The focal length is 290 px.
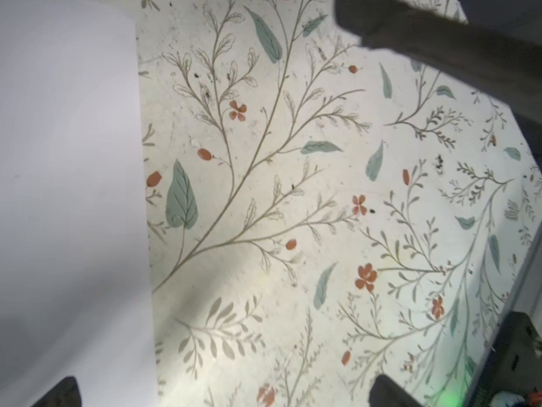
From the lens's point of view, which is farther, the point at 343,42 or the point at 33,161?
the point at 343,42

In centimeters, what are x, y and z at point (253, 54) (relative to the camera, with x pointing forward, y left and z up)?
(18.3, 1.3, 8.3)

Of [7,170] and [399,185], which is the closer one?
[7,170]

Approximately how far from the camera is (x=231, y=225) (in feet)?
0.525

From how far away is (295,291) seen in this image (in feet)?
0.581

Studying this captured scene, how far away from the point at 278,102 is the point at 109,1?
0.335 ft

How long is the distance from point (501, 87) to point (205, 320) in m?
0.137

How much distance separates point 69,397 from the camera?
0.247 feet

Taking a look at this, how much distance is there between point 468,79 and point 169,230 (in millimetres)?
122

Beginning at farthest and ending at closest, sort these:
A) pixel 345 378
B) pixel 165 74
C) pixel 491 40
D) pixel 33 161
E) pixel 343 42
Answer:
pixel 343 42
pixel 345 378
pixel 165 74
pixel 33 161
pixel 491 40

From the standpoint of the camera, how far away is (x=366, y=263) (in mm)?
211

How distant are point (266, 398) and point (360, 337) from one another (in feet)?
0.250

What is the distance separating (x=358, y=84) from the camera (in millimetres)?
229

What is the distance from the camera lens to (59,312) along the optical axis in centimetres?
11.0

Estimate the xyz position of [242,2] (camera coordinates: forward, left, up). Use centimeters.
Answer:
(18.3, 1.9, 11.1)

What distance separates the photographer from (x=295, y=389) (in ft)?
0.552

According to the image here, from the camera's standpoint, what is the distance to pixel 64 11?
12.8cm

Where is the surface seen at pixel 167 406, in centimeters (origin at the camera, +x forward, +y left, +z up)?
(12.9, 5.0, -9.1)

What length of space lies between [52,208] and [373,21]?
0.442 feet

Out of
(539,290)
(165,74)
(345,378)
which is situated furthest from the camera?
(539,290)

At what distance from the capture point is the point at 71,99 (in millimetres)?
124

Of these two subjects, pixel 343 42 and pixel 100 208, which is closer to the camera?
pixel 100 208

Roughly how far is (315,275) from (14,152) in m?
0.167
